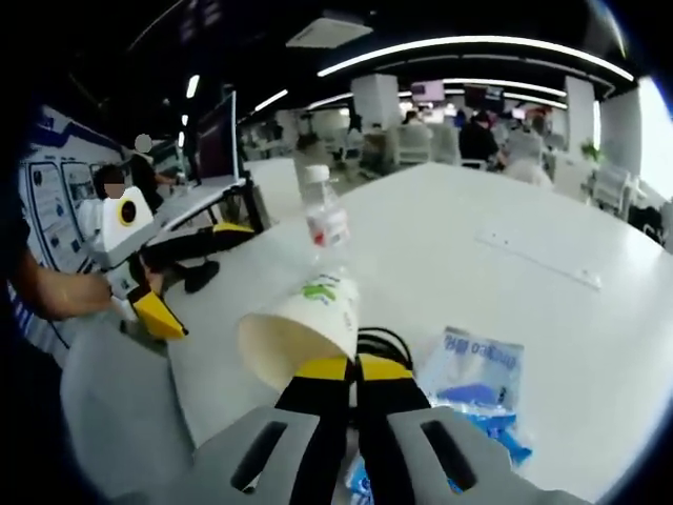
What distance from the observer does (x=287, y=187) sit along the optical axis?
75.41 inches

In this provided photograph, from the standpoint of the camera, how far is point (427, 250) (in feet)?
1.273

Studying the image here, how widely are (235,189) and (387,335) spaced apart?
0.476 metres

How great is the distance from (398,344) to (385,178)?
696mm

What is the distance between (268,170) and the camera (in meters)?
1.753

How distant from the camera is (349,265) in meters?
0.388

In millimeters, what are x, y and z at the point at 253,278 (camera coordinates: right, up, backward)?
(-180, -40, -398)

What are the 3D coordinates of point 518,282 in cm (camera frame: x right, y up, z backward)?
(27.3, -4.0, -28.0)

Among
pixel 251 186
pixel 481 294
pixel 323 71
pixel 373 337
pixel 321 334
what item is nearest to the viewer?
pixel 321 334

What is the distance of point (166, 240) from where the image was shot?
0.178 metres

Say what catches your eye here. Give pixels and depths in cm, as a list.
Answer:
- white table [472,284]: 30.1 cm
- stand [217,142]: 49.0 cm
- bottle [326,219]: 30.4 cm
- blue packet [475,368]: 17.9 cm
- thin flat strip [539,259]: 30.8 cm
- white paper cup [300,325]: 10.0 cm

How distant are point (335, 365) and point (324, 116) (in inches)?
239.58

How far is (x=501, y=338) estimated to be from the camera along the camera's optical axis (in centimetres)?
21.5

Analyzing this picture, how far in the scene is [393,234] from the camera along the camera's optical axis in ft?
1.489

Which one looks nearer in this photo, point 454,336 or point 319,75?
point 454,336

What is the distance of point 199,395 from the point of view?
0.655ft

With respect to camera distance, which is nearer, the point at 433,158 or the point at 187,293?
the point at 187,293

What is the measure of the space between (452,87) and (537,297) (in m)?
5.714
